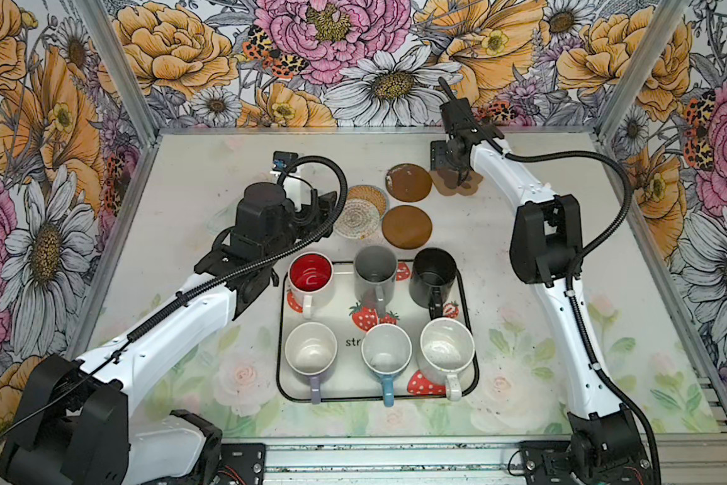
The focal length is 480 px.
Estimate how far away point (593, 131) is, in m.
1.29
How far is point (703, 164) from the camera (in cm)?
93.7
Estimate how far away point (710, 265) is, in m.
0.92
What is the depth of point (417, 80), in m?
1.17
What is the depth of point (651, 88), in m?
1.10
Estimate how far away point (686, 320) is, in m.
0.97
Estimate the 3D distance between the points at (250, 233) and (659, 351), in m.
0.77
